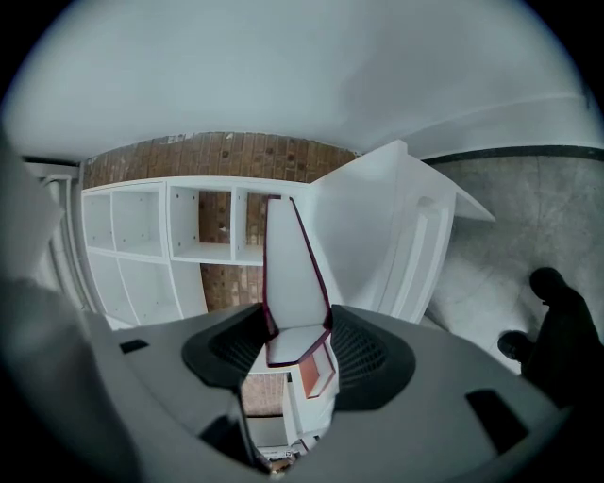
Q1. 7 cm: is the dark red book seen at (293, 269) farther than that from the camera? True or false?
A1. true

Q2. Range to the surface at (298, 340) in cm?
A2. approximately 9.4 cm

Q3. Tell me the distance between the camera and the surface at (314, 129). Answer in cm.
A3. approximately 59.6 cm

Q4. Depth of the surface at (367, 354) from the viewer in cm?
A4. approximately 5.5 cm

